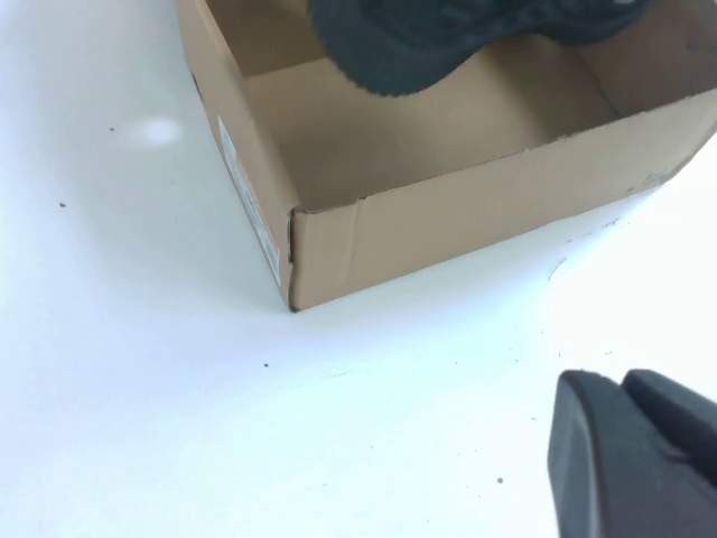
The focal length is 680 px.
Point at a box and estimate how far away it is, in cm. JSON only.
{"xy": [372, 215], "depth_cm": 36.0}
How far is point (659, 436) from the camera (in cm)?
8.8
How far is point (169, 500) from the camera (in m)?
0.394
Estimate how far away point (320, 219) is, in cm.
33.8
